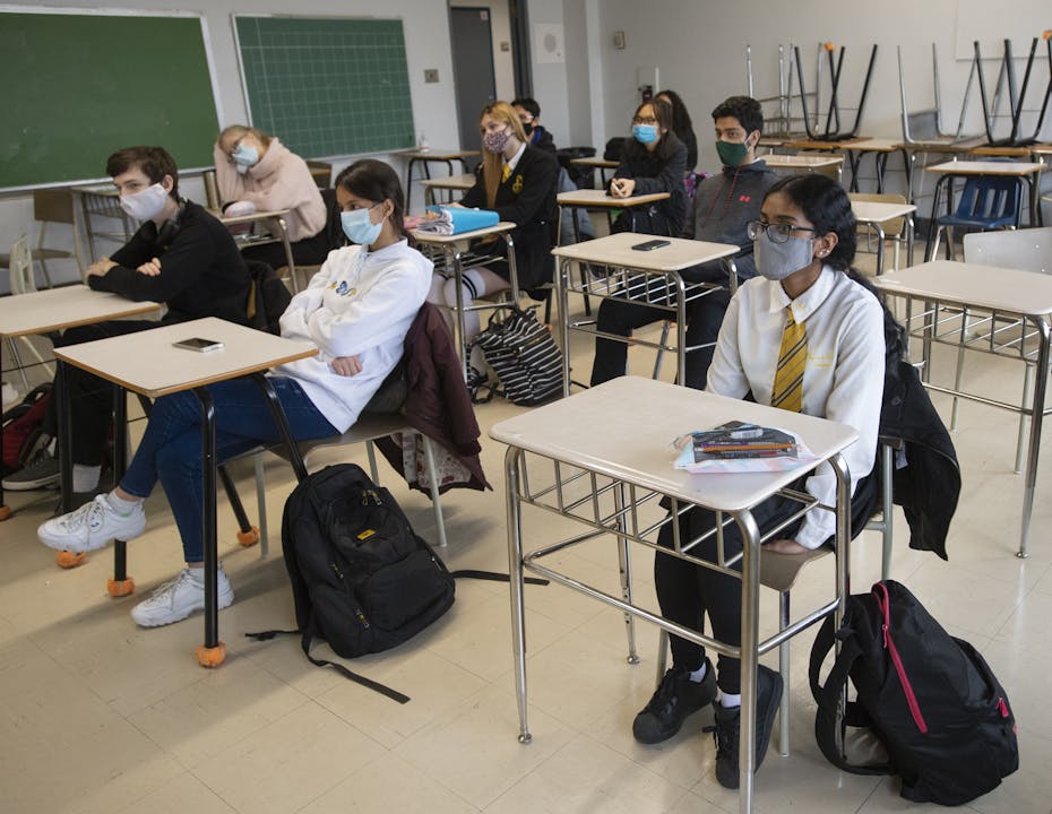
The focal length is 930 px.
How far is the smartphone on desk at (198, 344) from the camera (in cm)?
229.7
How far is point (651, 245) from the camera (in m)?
3.270
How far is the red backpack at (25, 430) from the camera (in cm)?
320.3
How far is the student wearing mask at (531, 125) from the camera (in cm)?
627.0
